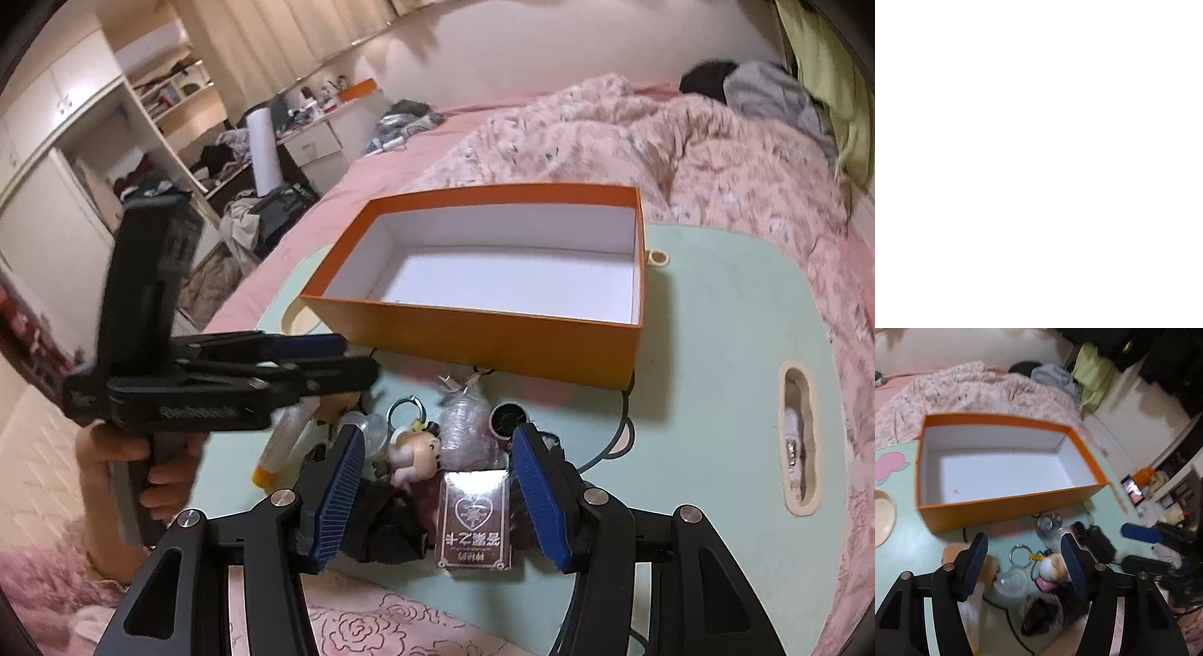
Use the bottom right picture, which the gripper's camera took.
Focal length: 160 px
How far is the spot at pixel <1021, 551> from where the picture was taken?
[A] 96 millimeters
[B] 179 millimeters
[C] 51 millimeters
[B]
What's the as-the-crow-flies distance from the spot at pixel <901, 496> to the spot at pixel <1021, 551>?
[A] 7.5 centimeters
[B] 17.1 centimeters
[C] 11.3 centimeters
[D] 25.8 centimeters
[B]
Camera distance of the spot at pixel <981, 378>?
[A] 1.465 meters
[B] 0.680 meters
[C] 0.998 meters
[B]
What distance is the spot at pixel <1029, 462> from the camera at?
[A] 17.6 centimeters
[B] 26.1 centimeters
[B]
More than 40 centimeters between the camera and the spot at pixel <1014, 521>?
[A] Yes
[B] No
[B]
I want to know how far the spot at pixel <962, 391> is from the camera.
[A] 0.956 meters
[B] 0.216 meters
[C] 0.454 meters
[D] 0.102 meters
[C]
